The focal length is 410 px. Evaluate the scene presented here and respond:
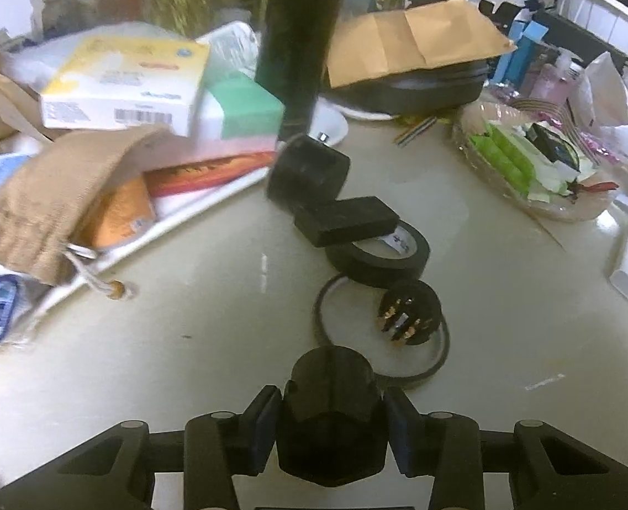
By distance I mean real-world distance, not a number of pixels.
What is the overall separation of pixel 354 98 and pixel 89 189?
33.2 cm

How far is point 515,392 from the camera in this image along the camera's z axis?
0.800ft

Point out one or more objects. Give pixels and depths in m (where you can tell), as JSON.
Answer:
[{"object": "black cylinder", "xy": [309, 174], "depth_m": 0.282}, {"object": "burlap pouch", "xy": [60, 198], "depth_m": 0.195}, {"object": "black block", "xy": [348, 218], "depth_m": 0.268}, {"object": "amber tape ring", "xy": [381, 332]}, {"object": "black pinned connector", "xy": [411, 312], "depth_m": 0.242}, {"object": "black tape roll", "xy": [381, 254], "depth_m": 0.282}]

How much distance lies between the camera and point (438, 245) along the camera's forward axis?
330 millimetres

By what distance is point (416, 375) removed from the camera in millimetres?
236

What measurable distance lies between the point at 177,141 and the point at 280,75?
0.118 m

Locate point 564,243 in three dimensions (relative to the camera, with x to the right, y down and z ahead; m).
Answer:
(0.263, -0.018, 0.375)

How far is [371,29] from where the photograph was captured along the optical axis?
15.44 inches

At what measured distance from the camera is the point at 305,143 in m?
0.292

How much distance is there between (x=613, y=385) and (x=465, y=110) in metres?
0.361

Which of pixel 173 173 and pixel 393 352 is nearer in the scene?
pixel 393 352

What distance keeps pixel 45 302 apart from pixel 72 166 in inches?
3.15

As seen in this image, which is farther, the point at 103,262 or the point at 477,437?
the point at 103,262

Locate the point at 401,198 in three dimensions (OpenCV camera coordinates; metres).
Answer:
(0.079, -0.052, 0.366)

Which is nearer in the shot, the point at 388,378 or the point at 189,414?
the point at 189,414

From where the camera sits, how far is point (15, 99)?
235 mm

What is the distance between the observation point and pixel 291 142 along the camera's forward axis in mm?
290

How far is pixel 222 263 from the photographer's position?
0.277 meters
